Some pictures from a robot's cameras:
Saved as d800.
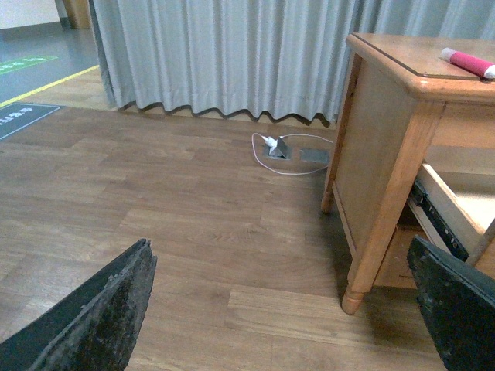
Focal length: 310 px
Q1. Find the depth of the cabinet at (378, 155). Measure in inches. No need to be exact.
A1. Depth: 21in.

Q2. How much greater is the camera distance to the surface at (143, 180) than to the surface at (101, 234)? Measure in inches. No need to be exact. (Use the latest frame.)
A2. 9in.

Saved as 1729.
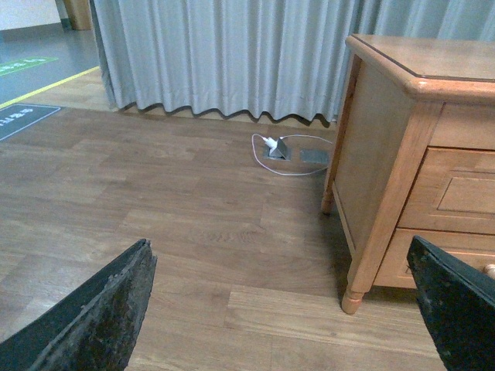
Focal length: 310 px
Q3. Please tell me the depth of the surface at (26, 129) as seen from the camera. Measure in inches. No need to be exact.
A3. About 55in.

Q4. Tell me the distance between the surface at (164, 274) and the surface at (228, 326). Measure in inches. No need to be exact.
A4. Somewhere around 9in.

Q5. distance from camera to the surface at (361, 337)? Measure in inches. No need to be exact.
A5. 25in, roughly.

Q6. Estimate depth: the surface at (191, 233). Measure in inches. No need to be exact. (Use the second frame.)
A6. That's 35in.

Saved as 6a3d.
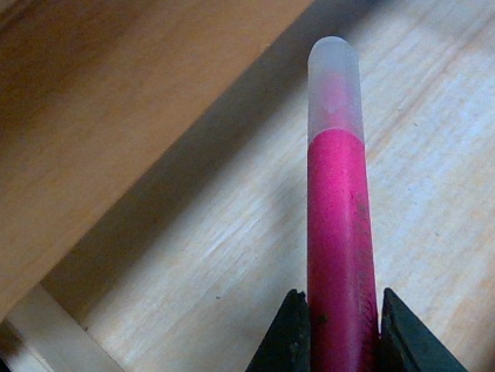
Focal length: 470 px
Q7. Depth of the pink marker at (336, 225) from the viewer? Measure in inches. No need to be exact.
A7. That's 4in.

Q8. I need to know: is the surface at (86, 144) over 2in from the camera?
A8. Yes

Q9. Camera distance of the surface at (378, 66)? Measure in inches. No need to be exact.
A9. The depth is 11in.

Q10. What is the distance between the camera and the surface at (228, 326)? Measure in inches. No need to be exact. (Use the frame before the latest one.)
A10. Estimated at 25in.

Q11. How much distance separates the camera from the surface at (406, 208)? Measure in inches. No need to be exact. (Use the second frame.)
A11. Its depth is about 19in.

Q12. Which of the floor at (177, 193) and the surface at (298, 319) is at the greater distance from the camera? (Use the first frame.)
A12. The more distant is the floor at (177, 193).

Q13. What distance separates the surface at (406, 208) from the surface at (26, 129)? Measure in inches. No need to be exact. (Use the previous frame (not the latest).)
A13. Around 62in, point to point.

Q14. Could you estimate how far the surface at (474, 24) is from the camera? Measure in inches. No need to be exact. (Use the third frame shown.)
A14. Somewhere near 11in.

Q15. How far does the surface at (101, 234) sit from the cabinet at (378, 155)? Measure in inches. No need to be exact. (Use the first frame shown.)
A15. Roughly 30in.

